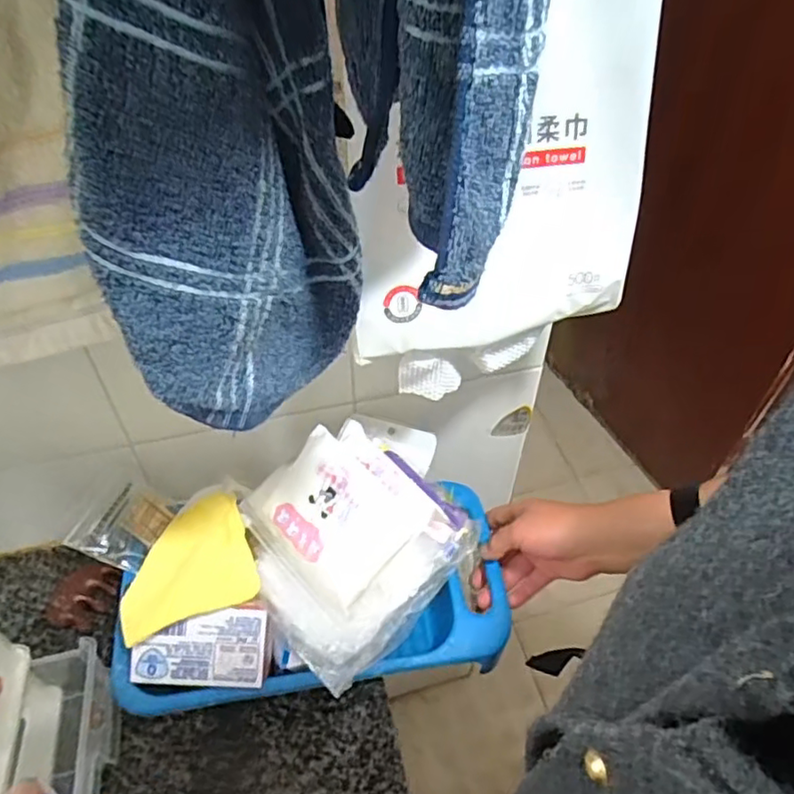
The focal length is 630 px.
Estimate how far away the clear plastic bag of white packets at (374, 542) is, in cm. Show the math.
Endpoints: (419, 475), (272, 623)
Actual size ≈ 17.2 cm
Size in the image = √((419 - 272)² + (623 - 475)²) = 209 px
Distance from the camera = focal length · actual size / size in the image = 630 · 17.2 / 209 = 51.8 cm
